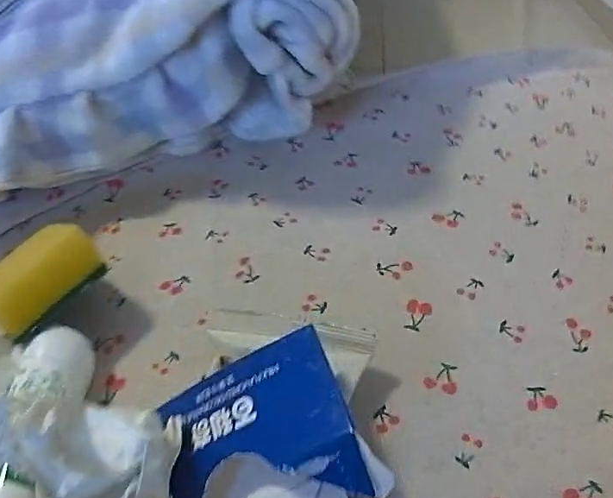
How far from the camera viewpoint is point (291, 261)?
0.275 metres

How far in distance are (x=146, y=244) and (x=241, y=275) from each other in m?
0.071

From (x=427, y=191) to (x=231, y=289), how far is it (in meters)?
0.122

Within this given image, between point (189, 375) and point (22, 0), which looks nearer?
point (189, 375)

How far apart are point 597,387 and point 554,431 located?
31 mm

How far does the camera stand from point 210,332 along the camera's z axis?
0.240 metres

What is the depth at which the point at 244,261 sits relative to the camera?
0.920 ft

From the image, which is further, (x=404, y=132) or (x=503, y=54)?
(x=503, y=54)

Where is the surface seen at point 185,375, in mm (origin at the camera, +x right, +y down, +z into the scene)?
(-56, 58, 238)

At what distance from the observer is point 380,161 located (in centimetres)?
32.1

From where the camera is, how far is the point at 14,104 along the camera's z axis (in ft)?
0.923

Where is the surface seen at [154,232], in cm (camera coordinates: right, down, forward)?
(-9.0, -1.3, 31.3)

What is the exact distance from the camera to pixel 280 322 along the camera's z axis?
24.8 cm

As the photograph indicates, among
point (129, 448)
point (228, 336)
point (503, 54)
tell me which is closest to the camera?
point (129, 448)

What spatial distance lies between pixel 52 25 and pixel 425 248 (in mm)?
247

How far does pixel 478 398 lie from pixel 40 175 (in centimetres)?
27.2

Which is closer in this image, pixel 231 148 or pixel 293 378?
pixel 293 378

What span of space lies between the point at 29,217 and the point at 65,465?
0.827ft

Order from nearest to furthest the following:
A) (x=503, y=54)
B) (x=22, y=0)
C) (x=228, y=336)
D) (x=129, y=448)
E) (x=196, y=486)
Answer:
(x=129, y=448) → (x=196, y=486) → (x=228, y=336) → (x=22, y=0) → (x=503, y=54)

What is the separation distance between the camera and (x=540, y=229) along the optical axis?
10.52 inches

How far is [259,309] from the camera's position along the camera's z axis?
25.7cm

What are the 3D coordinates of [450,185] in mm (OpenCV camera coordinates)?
(81, -39, 298)

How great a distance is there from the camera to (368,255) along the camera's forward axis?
0.885 ft
